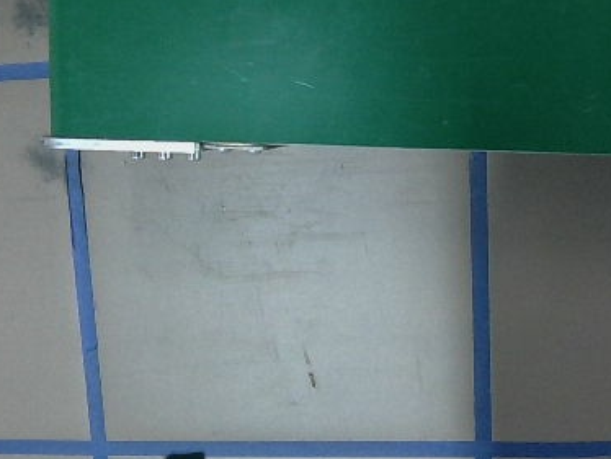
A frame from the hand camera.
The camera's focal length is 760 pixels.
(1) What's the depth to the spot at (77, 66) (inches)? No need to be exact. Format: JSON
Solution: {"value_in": 15}
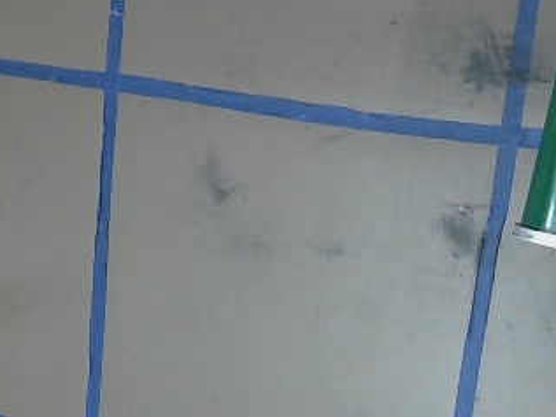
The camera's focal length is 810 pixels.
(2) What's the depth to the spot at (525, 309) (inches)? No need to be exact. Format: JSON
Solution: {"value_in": 17}
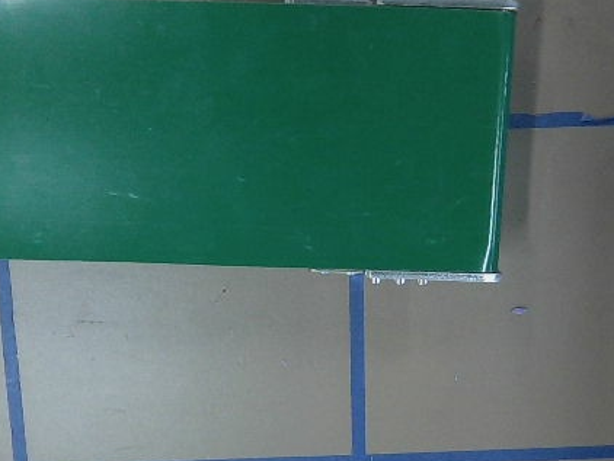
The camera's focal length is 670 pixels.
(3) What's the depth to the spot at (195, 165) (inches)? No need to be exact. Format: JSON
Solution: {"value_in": 15}
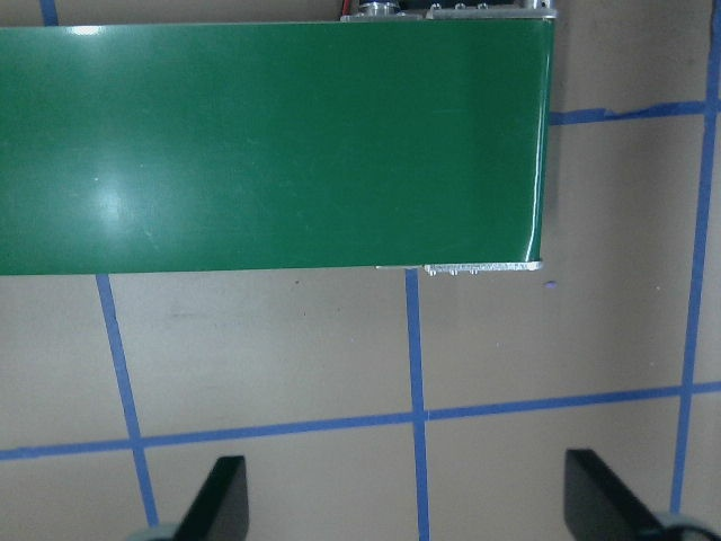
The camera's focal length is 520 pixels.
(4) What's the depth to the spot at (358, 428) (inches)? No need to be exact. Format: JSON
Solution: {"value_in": 18}
